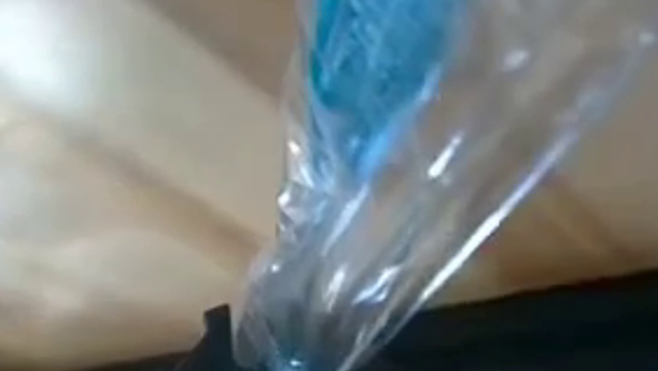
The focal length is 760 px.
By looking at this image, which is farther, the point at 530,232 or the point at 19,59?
the point at 530,232

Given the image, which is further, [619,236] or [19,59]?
[619,236]

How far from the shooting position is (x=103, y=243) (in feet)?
0.466

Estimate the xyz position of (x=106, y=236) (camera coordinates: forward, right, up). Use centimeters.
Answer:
(14.0, -4.3, -1.0)

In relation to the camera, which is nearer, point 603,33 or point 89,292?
point 603,33

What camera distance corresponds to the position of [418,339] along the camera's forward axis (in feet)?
0.562

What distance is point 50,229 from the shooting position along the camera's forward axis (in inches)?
5.40

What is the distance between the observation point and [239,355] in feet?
0.294

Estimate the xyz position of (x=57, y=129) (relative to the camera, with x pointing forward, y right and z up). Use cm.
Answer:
(10.7, -4.0, 0.8)

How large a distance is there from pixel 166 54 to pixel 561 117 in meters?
0.050

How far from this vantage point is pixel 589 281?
153 millimetres

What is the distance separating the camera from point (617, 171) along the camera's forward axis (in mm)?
117

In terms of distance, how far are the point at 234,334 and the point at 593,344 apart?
0.280ft

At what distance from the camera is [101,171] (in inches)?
4.65

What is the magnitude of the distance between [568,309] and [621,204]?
37 mm

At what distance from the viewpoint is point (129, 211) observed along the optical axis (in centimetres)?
13.0

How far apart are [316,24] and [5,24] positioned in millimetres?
37

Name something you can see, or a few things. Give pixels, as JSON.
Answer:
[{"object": "plastic-wrapped toothbrush", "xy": [435, 138]}]
